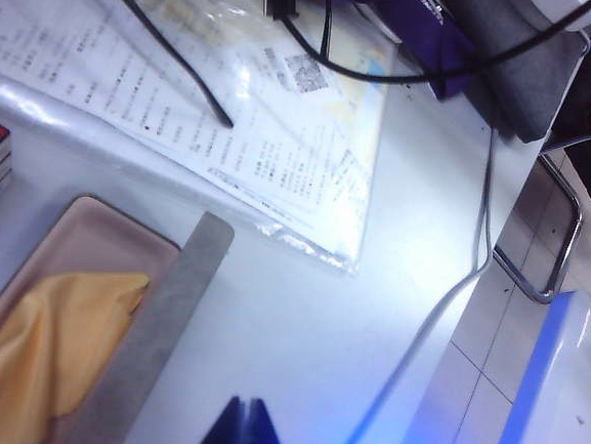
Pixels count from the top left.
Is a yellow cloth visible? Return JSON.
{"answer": true}
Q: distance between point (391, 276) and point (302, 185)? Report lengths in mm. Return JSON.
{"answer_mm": 97}
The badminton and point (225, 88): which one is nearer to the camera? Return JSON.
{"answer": null}
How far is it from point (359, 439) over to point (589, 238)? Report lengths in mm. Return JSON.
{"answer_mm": 1796}
